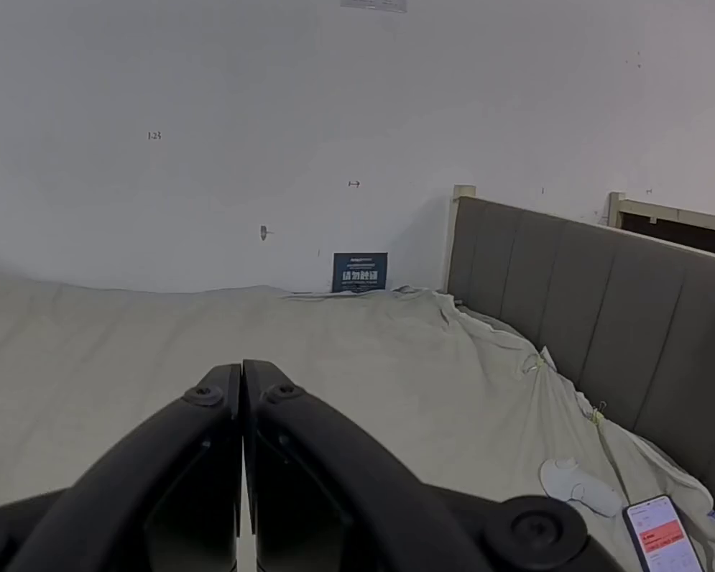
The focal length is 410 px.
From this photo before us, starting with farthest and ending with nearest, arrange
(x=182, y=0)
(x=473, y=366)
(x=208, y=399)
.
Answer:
(x=182, y=0) > (x=473, y=366) > (x=208, y=399)

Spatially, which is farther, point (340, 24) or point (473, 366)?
point (340, 24)

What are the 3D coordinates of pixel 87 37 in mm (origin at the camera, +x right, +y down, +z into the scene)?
(-787, -726, 861)

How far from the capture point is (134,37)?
0.91m

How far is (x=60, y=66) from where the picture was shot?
2.837ft

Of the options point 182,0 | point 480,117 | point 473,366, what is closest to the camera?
point 473,366

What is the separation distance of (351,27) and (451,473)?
3.841 feet

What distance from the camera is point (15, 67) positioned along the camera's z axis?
0.81m

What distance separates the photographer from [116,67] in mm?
921

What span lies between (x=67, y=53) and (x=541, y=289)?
1438mm

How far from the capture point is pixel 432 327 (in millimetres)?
1002

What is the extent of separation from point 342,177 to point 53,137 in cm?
91.9

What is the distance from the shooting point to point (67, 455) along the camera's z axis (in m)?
0.44

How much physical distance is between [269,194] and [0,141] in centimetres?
91.2

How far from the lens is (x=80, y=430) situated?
49.2cm

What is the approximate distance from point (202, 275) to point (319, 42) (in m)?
0.80

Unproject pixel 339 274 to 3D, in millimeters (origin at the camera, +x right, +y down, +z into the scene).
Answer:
(-56, -37, 1306)

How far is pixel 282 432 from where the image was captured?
0.08 m

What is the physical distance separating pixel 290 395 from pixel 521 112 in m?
1.50

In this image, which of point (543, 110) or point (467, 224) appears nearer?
point (467, 224)

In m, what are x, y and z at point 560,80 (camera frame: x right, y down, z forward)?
(0.822, -0.706, 1.328)

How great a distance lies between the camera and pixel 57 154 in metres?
0.95
